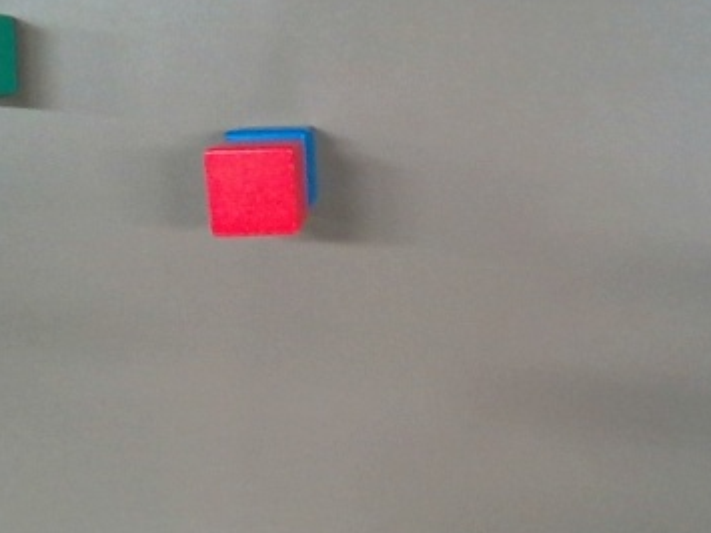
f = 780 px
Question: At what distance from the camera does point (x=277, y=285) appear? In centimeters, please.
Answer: 54.7cm.

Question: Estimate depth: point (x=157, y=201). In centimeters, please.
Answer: 53.9cm.

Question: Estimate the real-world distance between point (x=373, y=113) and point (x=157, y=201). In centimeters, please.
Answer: 16.0cm.

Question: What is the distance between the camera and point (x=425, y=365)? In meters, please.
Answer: 0.551m.

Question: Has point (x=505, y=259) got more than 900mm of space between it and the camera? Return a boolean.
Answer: False

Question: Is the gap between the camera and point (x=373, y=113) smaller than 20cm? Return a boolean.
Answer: False

